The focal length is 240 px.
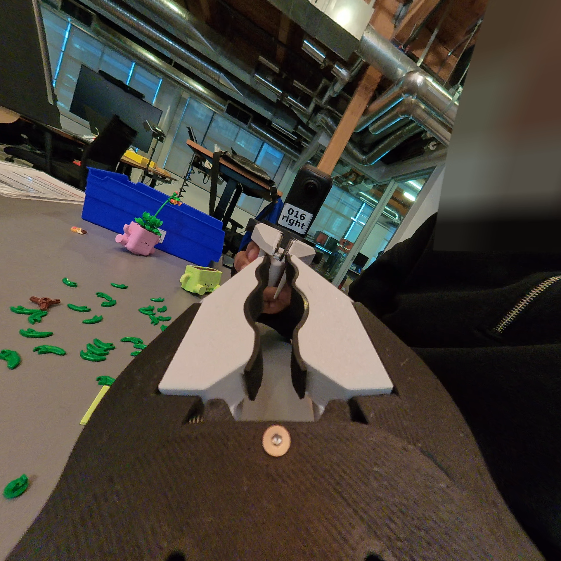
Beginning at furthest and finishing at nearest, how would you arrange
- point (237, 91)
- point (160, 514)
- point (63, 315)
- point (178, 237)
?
point (237, 91)
point (178, 237)
point (63, 315)
point (160, 514)

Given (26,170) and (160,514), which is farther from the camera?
(26,170)

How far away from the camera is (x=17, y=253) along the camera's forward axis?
0.28 metres

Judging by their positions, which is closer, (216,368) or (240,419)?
(216,368)

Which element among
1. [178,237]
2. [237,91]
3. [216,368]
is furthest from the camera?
[237,91]

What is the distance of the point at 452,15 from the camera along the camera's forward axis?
234.2cm

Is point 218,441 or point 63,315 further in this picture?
point 63,315

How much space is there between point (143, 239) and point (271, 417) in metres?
0.38

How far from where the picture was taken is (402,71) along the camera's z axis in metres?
2.29

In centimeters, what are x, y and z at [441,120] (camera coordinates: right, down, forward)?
(165.2, -164.9, 242.2)

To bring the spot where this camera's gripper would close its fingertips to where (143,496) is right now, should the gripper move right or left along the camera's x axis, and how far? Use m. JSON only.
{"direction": "left", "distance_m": 0.025}

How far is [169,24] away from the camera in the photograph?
3.76m

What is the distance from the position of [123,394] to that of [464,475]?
0.268 ft

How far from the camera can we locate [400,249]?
1.321ft

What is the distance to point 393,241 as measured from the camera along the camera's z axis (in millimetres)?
3136

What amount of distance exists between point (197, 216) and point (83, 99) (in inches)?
259.01

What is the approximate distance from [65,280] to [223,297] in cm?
28.6

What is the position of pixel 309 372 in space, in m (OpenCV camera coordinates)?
(0.009, 0.027, 0.069)

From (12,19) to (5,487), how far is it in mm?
576

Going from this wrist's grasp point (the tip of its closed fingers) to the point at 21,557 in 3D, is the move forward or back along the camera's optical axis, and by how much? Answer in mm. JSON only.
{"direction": "back", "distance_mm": 114}

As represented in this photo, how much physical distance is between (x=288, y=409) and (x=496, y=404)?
18.5 cm

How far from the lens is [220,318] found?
0.287ft

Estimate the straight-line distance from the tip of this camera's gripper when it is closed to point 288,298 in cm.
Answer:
13.6

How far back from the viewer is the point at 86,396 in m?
0.17

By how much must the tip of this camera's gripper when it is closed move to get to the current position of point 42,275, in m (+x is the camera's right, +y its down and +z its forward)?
(-0.270, 0.008, 0.115)

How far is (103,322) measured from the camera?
246 mm

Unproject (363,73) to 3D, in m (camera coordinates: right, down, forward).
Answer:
(1.033, -2.559, 2.913)
